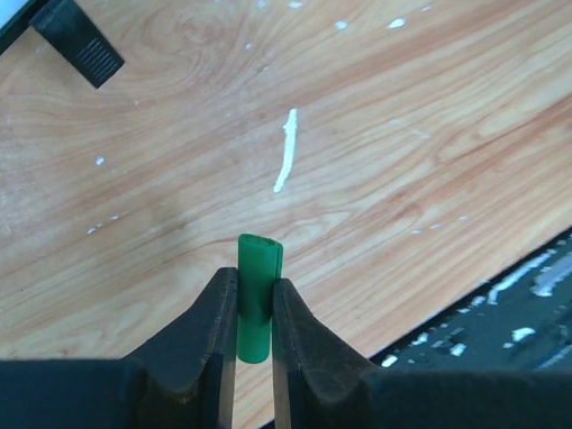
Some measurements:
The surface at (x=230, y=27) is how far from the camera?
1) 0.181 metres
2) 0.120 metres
1
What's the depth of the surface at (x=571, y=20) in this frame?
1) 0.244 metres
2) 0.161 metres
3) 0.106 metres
1
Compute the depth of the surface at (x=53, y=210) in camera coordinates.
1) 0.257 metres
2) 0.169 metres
2
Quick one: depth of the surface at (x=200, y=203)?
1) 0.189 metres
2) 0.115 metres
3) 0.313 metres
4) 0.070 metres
1
